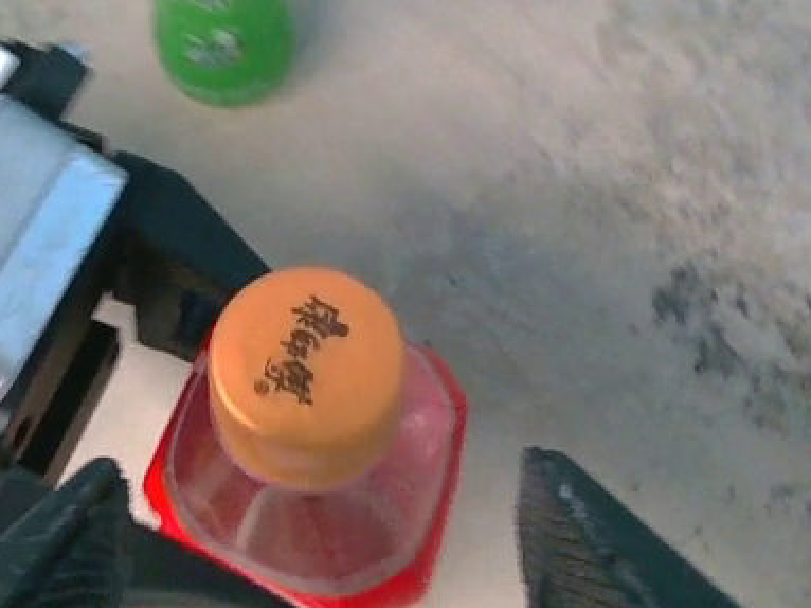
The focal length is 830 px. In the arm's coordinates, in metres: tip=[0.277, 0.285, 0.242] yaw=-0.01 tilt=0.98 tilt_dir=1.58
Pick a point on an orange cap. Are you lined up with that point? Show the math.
Orange cap: pixel (305, 346)
Going straight down, the gripper lands at: (336, 555)
Offset right in the picture ≈ -0.003 m
Offset up in the picture ≈ 0.024 m
Picture right, in the arm's axes = (cos(yaw), sin(yaw)) = (cos(-0.01), sin(-0.01)) = (1.000, -0.010)
Picture up, in the arm's axes = (-sin(yaw), cos(yaw)) = (0.010, 1.000)
Move = offset right * picture right + offset up * picture up = -0.003 * (1.000, -0.010) + 0.024 * (0.010, 1.000) = (-0.003, 0.024) m
Goal = tip + move = (0.277, 0.285) + (-0.003, 0.024) = (0.274, 0.309) m
Distance to move = sqrt((-0.003)^2 + 0.024^2) = 0.024 m
Lined up (within 0.02 m)? 0.024 >= 0.02, so no
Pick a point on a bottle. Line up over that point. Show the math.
Bottle: pixel (305, 458)
Going straight down, the gripper lands at: (336, 555)
Offset right in the picture ≈ -0.003 m
Offset up in the picture ≈ 0.009 m
Picture right, in the arm's axes = (cos(yaw), sin(yaw)) = (cos(-0.01), sin(-0.01)) = (1.000, -0.010)
Picture up, in the arm's axes = (-sin(yaw), cos(yaw)) = (0.010, 1.000)
Move = offset right * picture right + offset up * picture up = -0.003 * (1.000, -0.010) + 0.009 * (0.010, 1.000) = (-0.003, 0.009) m
Goal = tip + move = (0.277, 0.285) + (-0.003, 0.009) = (0.274, 0.294) m
Distance to move = sqrt((-0.003)^2 + 0.009^2) = 0.009 m
Lined up before the move (within 0.02 m)? 0.009 < 0.02, so yes
